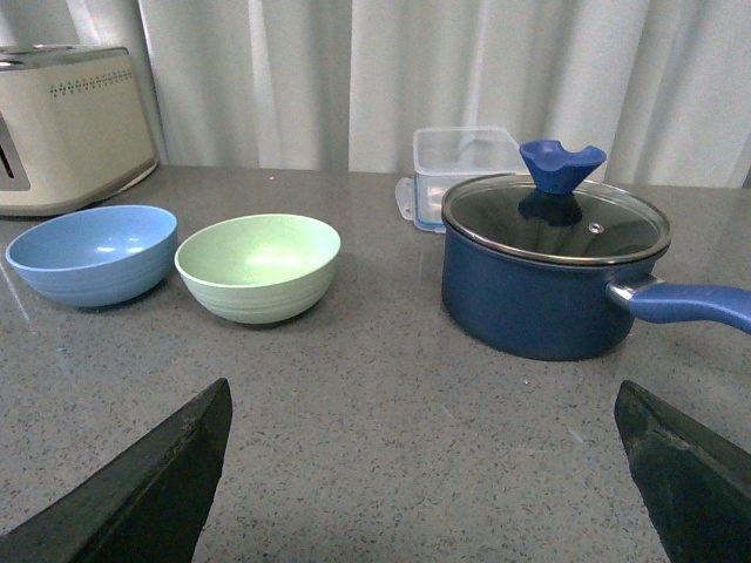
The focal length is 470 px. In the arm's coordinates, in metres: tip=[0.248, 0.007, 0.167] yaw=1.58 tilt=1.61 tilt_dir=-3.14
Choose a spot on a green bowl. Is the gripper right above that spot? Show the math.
Green bowl: pixel (254, 269)
Where the gripper would land: below the picture
Offset right in the picture ≈ -0.126 m
Offset up in the picture ≈ 0.319 m
Picture right, in the arm's axes = (cos(yaw), sin(yaw)) = (cos(1.58), sin(1.58)) = (-0.009, 1.000)
Picture up, in the arm's axes = (-sin(yaw), cos(yaw)) = (-1.000, -0.009)
Move = offset right · picture right + offset up · picture up = -0.126 · (-0.009, 1.000) + 0.319 · (-1.000, -0.009) = (-0.318, -0.129) m
Target = tip + move = (0.248, 0.007) + (-0.318, -0.129) = (-0.070, -0.122) m
Length of the move = √((-0.318)² + (-0.129)²) = 0.343 m
Lined up (within 0.02 m)? 0.343 ≥ 0.02, so no
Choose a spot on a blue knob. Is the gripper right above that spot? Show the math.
Blue knob: pixel (559, 170)
Where the gripper would land: below the picture
Offset right in the picture ≈ 0.120 m
Offset up in the picture ≈ 0.250 m
Picture right, in the arm's axes = (cos(yaw), sin(yaw)) = (cos(1.58), sin(1.58)) = (-0.009, 1.000)
Picture up, in the arm's axes = (-sin(yaw), cos(yaw)) = (-1.000, -0.009)
Move = offset right · picture right + offset up · picture up = 0.120 · (-0.009, 1.000) + 0.250 · (-1.000, -0.009) = (-0.251, 0.118) m
Target = tip + move = (0.248, 0.007) + (-0.251, 0.118) = (-0.003, 0.125) m
Length of the move = √((-0.251)² + 0.118²) = 0.277 m
Lined up (within 0.02 m)? 0.277 ≥ 0.02, so no
